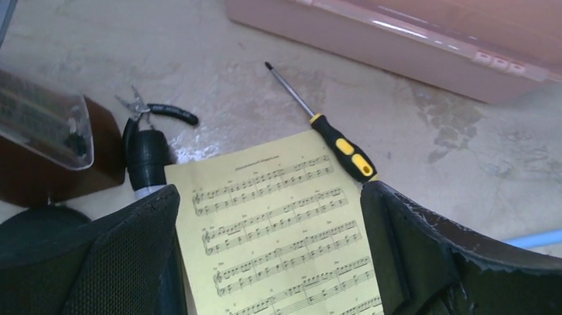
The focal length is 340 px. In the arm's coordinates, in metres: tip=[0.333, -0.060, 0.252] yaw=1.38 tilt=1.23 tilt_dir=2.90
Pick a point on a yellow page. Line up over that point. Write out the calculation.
Yellow page: pixel (274, 247)
Where the gripper would land: (252, 237)
Gap right in the image ≈ 0.025 m
Gap up in the image ≈ -0.009 m
Image right, in the arm's axes = (cos(yaw), sin(yaw)) = (cos(1.38), sin(1.38)) = (0.190, 0.982)
Image up, in the arm's axes = (-sin(yaw), cos(yaw)) = (-0.982, 0.190)
Move = gap right × image right + gap up × image up = 0.025 × (0.190, 0.982) + (-0.009) × (-0.982, 0.190) = (0.014, 0.023) m
Goal = tip + move = (0.333, -0.060) + (0.014, 0.023) = (0.347, -0.037) m
Length of the move = √(0.014² + 0.023²) = 0.027 m
Lined up before the move (within 0.02 m)? 0.027 ≥ 0.02, so no
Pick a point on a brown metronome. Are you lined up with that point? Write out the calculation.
Brown metronome: pixel (41, 143)
Where the gripper would land: (252, 237)
Gap right in the image ≈ -0.166 m
Gap up in the image ≈ 0.053 m
Image right, in the arm's axes = (cos(yaw), sin(yaw)) = (cos(1.38), sin(1.38)) = (0.190, 0.982)
Image up, in the arm's axes = (-sin(yaw), cos(yaw)) = (-0.982, 0.190)
Move = gap right × image right + gap up × image up = -0.166 × (0.190, 0.982) + 0.053 × (-0.982, 0.190) = (-0.084, -0.153) m
Goal = tip + move = (0.333, -0.060) + (-0.084, -0.153) = (0.249, -0.213) m
Length of the move = √((-0.084)² + (-0.153)²) = 0.175 m
Lined up (within 0.02 m)? 0.175 ≥ 0.02, so no
